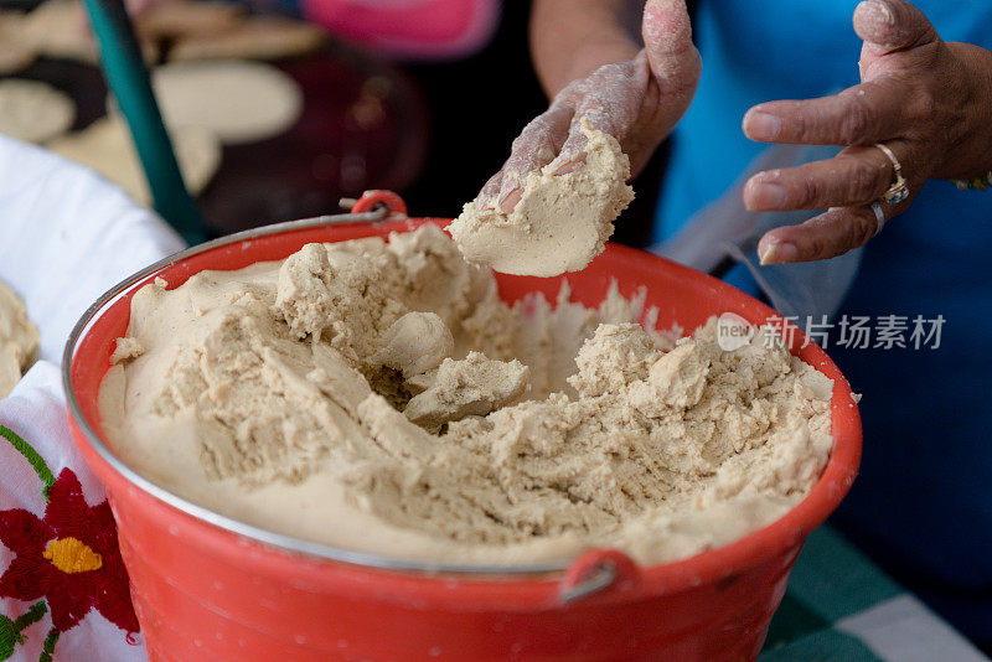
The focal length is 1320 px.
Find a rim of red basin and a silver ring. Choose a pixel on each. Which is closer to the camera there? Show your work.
Rim of red basin: pixel (657, 574), depth ≈ 43.9 cm
Silver ring: pixel (899, 181), depth ≈ 56.6 cm
Depths: 43.9 < 56.6
Answer: rim of red basin
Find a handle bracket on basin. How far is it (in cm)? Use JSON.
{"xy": [600, 577], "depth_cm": 42.6}
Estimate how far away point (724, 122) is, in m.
0.813
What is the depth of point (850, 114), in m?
0.541
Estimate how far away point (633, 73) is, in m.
0.638
